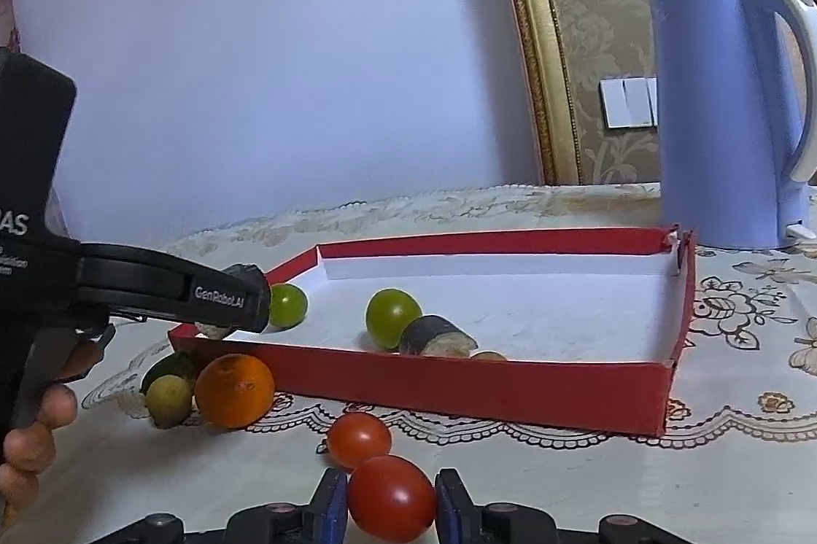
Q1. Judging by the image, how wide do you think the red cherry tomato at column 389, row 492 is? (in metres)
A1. Close to 0.023 m.

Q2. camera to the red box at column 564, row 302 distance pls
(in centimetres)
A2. Depth: 34.8 cm.

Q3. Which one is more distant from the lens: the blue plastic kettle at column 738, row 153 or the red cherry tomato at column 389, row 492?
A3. It's the blue plastic kettle.

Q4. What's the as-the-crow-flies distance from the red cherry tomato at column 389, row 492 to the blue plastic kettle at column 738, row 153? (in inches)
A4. About 16.0 in apart.

